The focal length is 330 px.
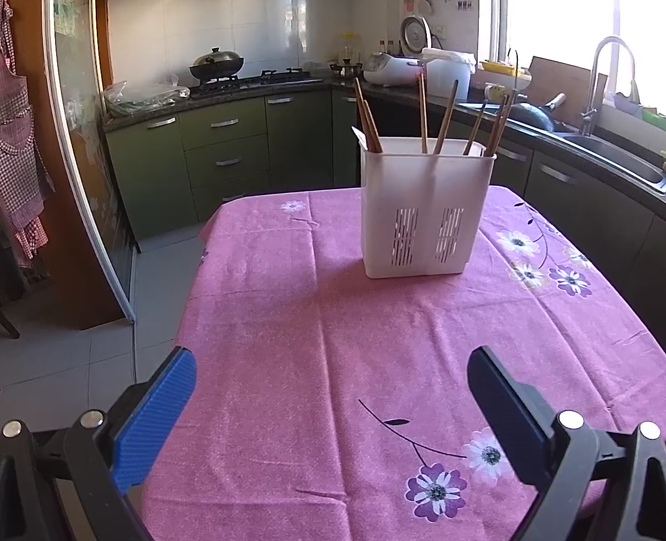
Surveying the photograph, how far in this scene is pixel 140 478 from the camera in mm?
66

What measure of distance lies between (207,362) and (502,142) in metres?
0.988

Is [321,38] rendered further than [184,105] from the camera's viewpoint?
Yes

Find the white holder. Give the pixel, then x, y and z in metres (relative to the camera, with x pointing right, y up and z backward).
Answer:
(427,214), at (0.102, 0.061, -0.344)

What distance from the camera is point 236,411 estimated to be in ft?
0.849

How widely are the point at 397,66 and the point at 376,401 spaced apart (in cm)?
157.8

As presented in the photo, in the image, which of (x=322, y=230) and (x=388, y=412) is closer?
(x=388, y=412)

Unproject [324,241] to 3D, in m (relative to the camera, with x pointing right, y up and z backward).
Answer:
(-0.012, 0.041, -0.467)

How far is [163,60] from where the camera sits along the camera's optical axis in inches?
61.69

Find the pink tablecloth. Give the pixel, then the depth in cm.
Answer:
[281,337], 32.9 cm

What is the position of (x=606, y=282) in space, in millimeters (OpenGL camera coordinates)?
(421, -22, -375)

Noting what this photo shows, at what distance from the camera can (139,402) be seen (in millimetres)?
75

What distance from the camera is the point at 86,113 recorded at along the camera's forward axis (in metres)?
1.057

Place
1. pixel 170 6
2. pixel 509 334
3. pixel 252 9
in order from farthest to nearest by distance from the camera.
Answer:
1. pixel 252 9
2. pixel 170 6
3. pixel 509 334

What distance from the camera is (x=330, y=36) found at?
6.450ft

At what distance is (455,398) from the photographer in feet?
0.867

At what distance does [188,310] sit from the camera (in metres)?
0.356

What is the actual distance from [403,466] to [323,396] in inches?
3.67

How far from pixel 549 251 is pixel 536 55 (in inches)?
50.19
